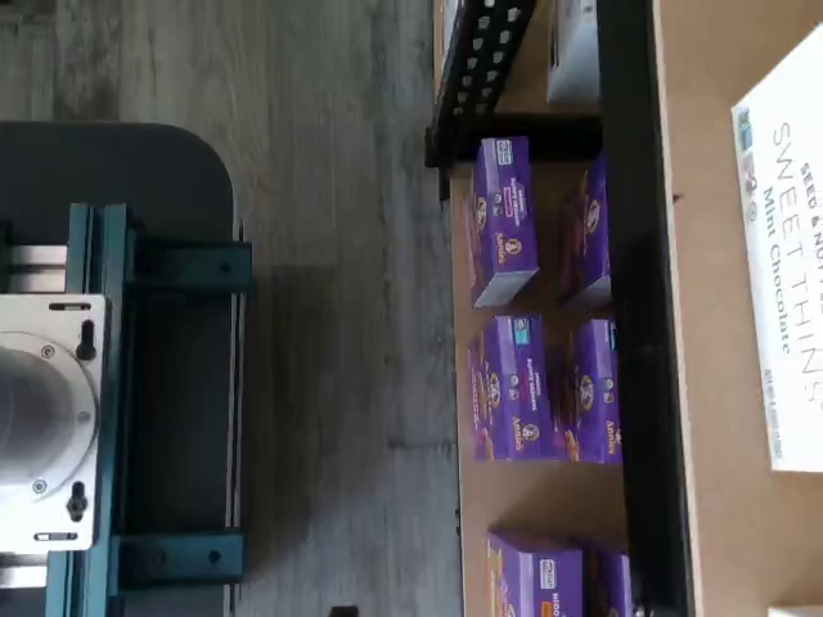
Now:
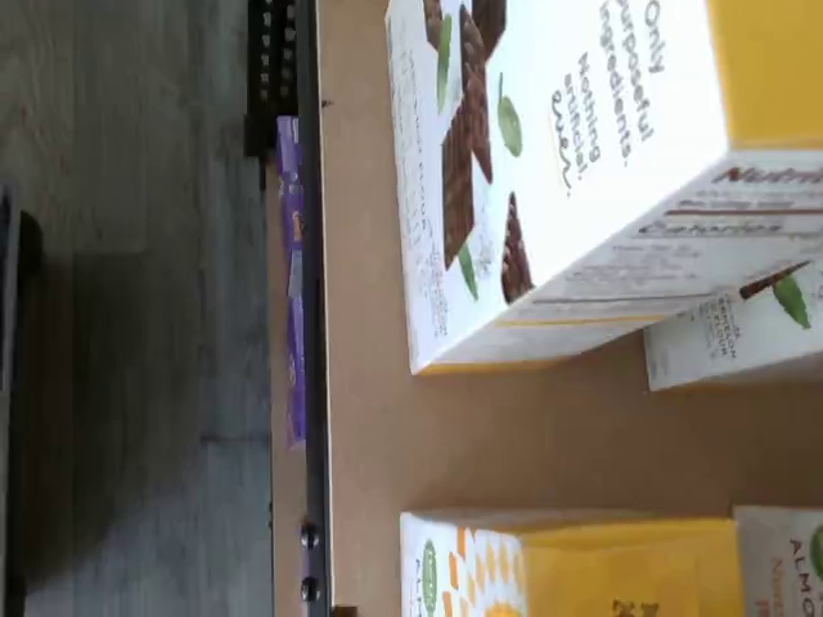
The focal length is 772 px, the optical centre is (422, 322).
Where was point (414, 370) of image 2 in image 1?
[777, 467]
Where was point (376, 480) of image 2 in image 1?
[743, 577]
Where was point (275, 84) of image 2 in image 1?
[472, 101]
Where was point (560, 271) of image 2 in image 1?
out of view
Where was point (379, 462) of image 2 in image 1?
[746, 559]
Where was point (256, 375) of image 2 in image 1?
[438, 384]
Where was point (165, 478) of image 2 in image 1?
[356, 481]
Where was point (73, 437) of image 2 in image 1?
[275, 439]
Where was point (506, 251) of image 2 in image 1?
out of view
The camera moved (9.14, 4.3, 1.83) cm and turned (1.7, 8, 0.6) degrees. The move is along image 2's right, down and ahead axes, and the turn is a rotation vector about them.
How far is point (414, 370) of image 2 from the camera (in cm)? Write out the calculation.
Same point in image 1: (777, 467)
Lens distortion: small
Without the rotation = (777, 467) rotated by (-1.7, -8, -0.6) degrees = (657, 480)
Shift in x = 657 - 414 = 243 px
Pixels from centre = 657 - 422 = 235 px
Depth = (focal length * move right - pixels from centre * move ahead) / shift = (772 * 9.14 - 235 * 1.83) / 243 = (7056.08 - 430.05) / 243 = 6626.03 / 243 = 27.3 cm
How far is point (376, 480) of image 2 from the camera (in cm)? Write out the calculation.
Same point in image 1: (743, 577)
Lens distortion: small
Without the rotation = (743, 577) rotated by (-1.7, -8, -0.6) degrees = (628, 587)
Shift in x = 628 - 376 = 252 px
Pixels from centre = 628 - 422 = 206 px
Depth = (focal length * move right - pixels from centre * move ahead) / shift = (772 * 9.14 - 206 * 1.83) / 252 = (7056.08 - 376.98) / 252 = 6679.1 / 252 = 26.5 cm
